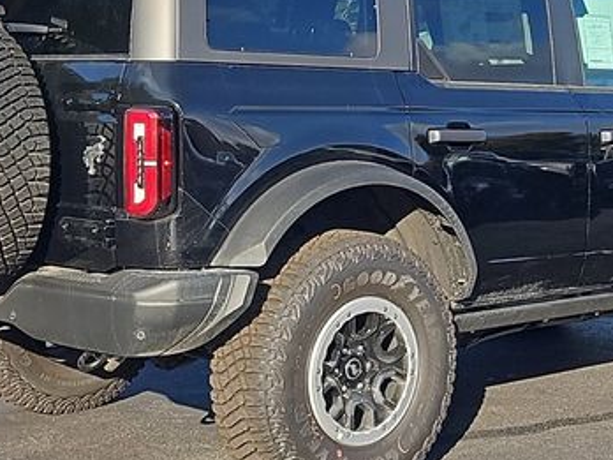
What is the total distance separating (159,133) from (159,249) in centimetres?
37

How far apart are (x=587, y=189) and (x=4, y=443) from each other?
8.40 ft

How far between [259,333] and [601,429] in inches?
73.8

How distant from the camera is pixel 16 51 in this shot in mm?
4062

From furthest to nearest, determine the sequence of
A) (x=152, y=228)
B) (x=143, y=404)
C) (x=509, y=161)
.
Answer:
(x=143, y=404) > (x=509, y=161) > (x=152, y=228)

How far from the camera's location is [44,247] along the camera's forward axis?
13.5ft

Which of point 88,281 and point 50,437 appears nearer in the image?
point 88,281

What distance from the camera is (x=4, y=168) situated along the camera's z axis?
12.7ft

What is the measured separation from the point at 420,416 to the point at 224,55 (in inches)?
57.9

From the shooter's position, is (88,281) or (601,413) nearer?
(88,281)

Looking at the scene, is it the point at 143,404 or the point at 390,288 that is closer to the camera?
the point at 390,288

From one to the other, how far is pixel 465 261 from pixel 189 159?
1.28 meters

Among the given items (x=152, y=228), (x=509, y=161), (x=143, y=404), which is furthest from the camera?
(x=143, y=404)

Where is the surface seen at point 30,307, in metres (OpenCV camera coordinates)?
(-0.91, 0.25, 4.09)

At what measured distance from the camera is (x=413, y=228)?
181 inches

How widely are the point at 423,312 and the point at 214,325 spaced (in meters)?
0.85

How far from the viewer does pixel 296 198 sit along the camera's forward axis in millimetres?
3998

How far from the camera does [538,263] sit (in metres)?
4.86

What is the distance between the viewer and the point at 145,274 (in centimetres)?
385

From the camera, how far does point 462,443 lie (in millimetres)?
4945

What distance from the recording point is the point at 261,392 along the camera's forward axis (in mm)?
4016

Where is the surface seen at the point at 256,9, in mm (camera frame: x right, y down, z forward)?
(-175, -764, 4178)

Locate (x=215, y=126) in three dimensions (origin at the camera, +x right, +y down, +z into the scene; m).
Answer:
(-0.29, -0.33, 3.86)
